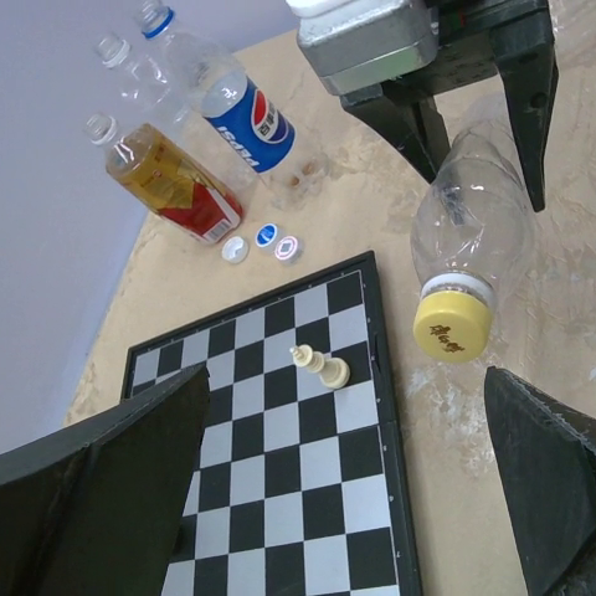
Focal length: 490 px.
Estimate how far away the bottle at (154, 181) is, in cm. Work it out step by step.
Physical span ≈ 6.9 cm
Edge pixels: (140, 200), (181, 150)
Apparent span = √((181 − 140)² + (200 − 150)²) = 65 px
Depth = focal length × physical span / apparent span = 490 × 6.9 / 65 = 52.0 cm
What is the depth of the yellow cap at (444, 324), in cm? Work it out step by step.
Physical span ≈ 2.9 cm
Edge pixels: (416, 317), (489, 335)
Apparent span = √((489 − 416)² + (335 − 317)²) = 75 px
Depth = focal length × physical span / apparent span = 490 × 2.9 / 75 = 18.9 cm
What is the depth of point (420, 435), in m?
0.368
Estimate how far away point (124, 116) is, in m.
0.711
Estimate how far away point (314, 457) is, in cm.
37.8
